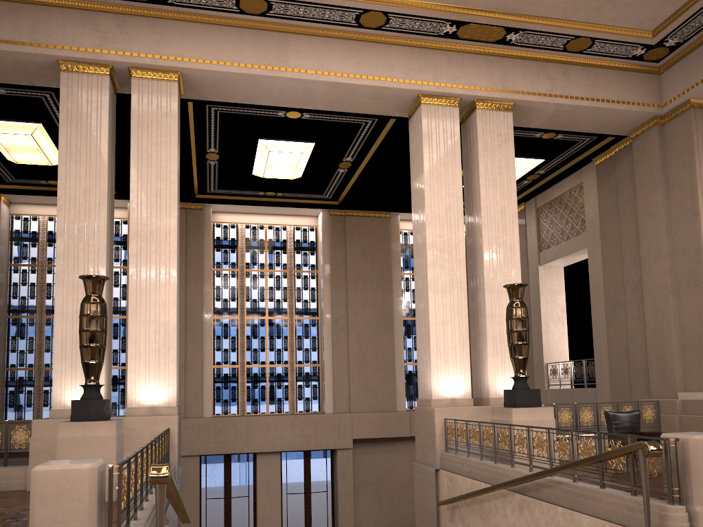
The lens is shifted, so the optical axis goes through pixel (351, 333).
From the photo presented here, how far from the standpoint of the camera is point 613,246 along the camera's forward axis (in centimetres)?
1304

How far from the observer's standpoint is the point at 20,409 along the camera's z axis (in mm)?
15228

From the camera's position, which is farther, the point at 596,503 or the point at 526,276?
the point at 526,276

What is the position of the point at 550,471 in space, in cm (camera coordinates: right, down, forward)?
(198, 137, 601)

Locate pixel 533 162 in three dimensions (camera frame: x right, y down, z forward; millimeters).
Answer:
(4180, -3914, 13923)

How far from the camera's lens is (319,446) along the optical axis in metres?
15.8

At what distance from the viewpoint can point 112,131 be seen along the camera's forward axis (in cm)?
960

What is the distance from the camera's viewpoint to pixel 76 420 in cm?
737

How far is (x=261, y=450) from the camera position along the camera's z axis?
610 inches

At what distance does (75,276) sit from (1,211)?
7953 millimetres

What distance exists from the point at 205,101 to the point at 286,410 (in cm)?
876

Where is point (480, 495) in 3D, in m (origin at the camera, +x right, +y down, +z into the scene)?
(1.72, 2.18, 8.10)

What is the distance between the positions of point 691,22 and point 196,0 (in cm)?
807

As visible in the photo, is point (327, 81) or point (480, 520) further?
point (327, 81)

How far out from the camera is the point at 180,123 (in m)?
11.4

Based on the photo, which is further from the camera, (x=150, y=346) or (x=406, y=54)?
(x=406, y=54)

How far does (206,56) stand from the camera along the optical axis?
9.54 meters

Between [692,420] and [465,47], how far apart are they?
7571mm

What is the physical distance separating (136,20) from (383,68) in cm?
397

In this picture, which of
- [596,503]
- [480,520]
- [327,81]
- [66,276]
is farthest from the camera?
[327,81]

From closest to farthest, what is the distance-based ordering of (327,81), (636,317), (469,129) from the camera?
(327,81)
(469,129)
(636,317)

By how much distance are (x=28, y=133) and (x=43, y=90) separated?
63.0 inches

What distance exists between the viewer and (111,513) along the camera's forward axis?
12.8ft
